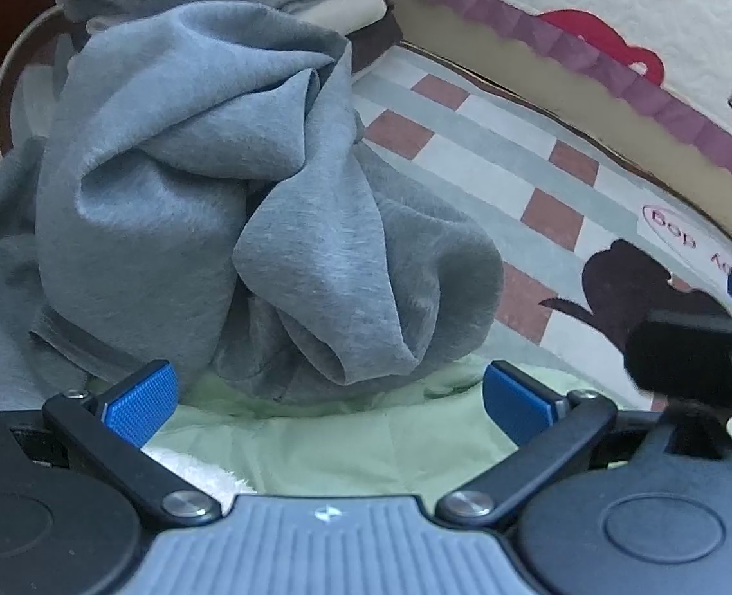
How far away does the crumpled grey sweatshirt at x=217, y=216 sit from the point where this was shot?
Answer: About 269 mm from the camera.
Could you estimate how far pixel x=139, y=401 is from the camera?
Answer: 114 mm.
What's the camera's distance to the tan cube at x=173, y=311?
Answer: I'd need a view that shows the tan cube, and this one doesn't.
